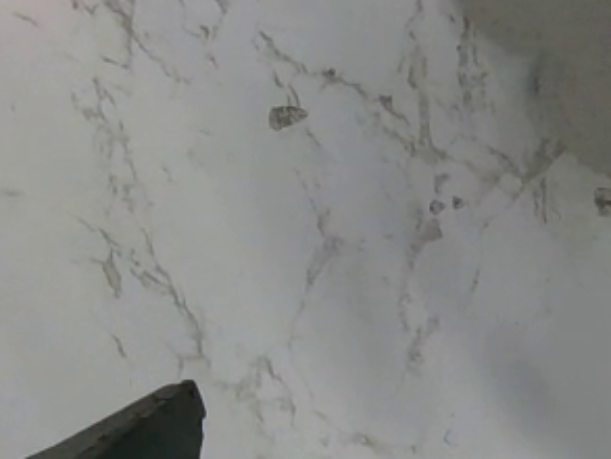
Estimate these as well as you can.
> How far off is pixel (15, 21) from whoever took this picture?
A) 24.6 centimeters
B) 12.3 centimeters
A
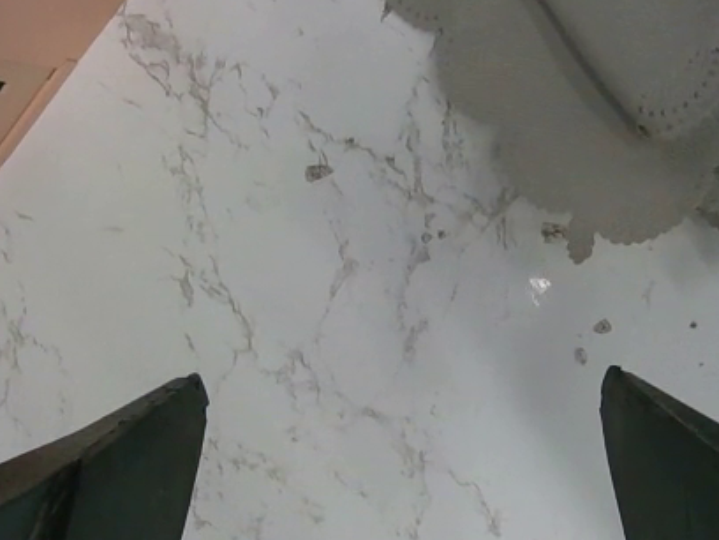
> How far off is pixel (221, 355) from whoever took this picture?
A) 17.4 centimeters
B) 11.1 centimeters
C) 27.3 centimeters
C
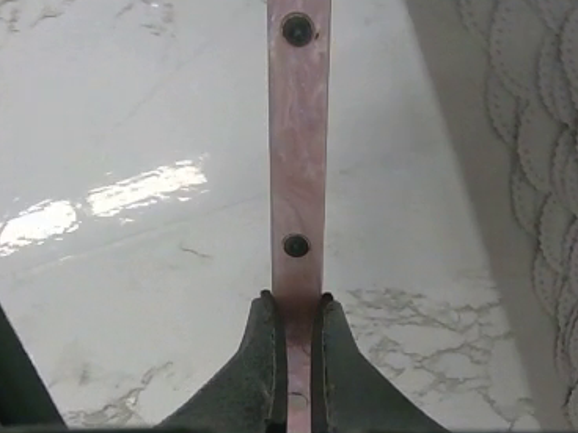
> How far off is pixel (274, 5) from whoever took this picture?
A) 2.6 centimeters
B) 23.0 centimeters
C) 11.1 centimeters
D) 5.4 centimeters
C
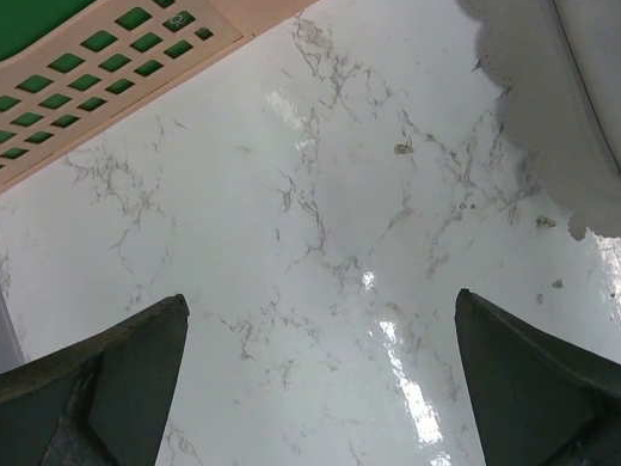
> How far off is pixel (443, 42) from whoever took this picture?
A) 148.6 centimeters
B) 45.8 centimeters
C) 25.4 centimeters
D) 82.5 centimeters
C
